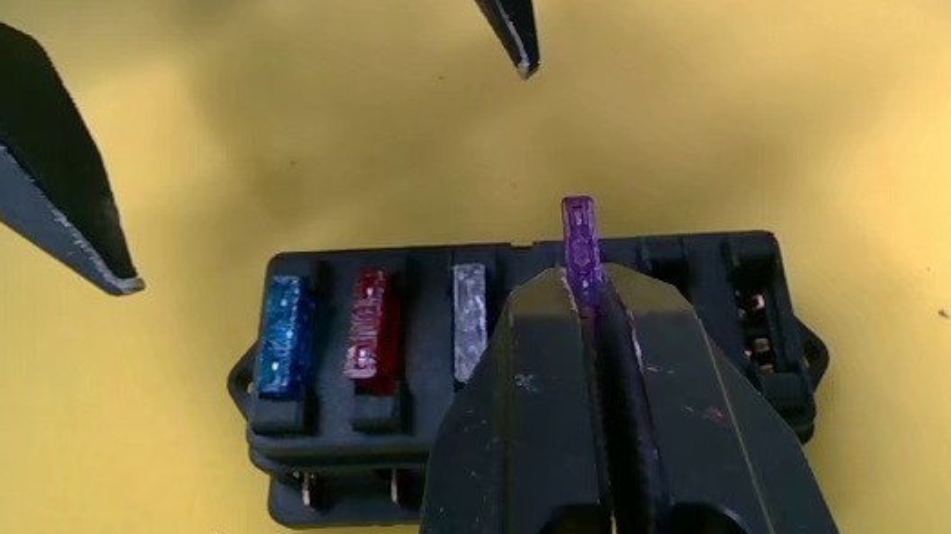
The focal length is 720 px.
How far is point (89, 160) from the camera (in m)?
0.11
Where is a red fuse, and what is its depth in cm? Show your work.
Position in the image: (372, 341)
Endpoints: (371, 270), (371, 393)
Size in pixels = 393 − 270 = 123 px
Physical size ≈ 2.0 cm
Distance = focal length × physical size / size in pixels = 720 × 2.0 / 123 = 11.7 cm
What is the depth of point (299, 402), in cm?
11.4
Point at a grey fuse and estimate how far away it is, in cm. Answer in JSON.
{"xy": [470, 277], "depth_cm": 11.9}
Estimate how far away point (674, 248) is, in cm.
12.6
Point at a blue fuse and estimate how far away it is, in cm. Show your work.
Position in the image: (285, 357)
Endpoints: (279, 398), (295, 276)
Size in pixels = √((295 − 279)² + (398 − 276)²) = 123 px
Physical size ≈ 2.1 cm
Distance = focal length × physical size / size in pixels = 720 × 2.1 / 123 = 12.3 cm
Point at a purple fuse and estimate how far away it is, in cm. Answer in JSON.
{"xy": [582, 245], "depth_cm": 10.5}
